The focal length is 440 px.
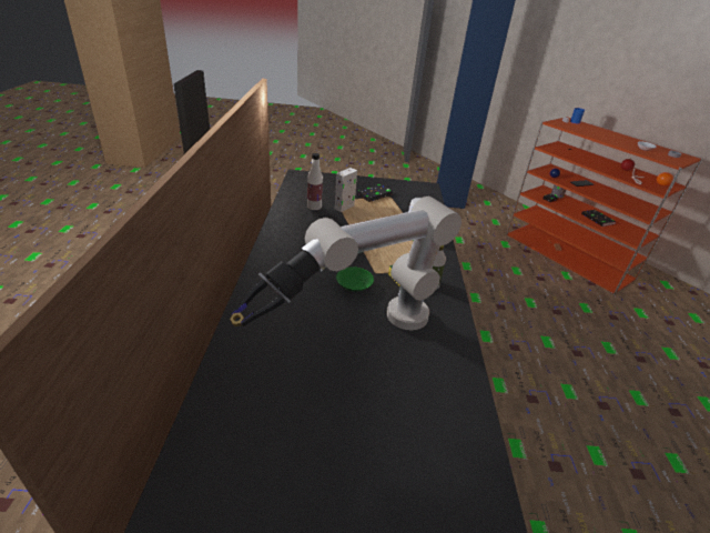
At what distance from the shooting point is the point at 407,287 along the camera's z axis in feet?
3.991

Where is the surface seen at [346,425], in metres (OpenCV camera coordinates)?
(-0.019, 0.364, 1.014)

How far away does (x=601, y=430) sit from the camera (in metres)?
2.001

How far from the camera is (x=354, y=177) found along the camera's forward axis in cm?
182.5

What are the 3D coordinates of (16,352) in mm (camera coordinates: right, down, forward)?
(-476, 121, 622)

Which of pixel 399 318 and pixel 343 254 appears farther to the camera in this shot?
pixel 399 318

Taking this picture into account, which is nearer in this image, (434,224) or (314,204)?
(434,224)

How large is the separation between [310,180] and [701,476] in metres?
2.038

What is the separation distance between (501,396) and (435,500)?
53.06 inches

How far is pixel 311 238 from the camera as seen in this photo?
3.560 feet

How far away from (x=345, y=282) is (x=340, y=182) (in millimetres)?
518

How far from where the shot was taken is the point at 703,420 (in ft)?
6.865

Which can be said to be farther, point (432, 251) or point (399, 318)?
point (399, 318)

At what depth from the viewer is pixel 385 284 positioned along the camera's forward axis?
4.810 feet

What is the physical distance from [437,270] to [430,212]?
335mm

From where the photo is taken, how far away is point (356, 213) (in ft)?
6.093

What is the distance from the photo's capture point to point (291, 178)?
209.9cm
